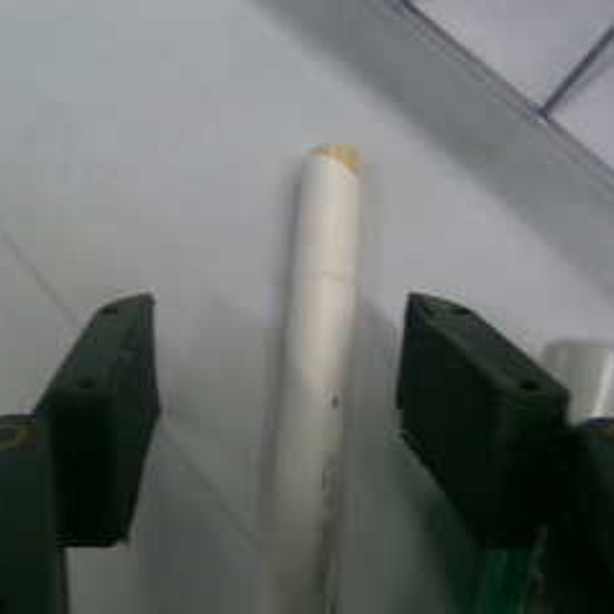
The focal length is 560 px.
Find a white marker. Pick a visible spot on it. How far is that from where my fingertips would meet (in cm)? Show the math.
Where the fingertips would meet: at (273, 338), depth ≈ 11.2 cm
White marker: at (326, 236), depth ≈ 11.3 cm
Forward = object depth - fingertip depth = 11.3 - 11.2 = 0.1 cm
Right of the fingertips ≈ 1.1 cm
Down from the fingertips ≈ -2.1 cm
Total distance = √(forward² + right² + down²) = √(0.1² + 1.1² + (-2.1)²) = 2.4 cm
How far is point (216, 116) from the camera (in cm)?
12.8
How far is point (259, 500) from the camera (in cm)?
10.9
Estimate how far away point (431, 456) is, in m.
0.082
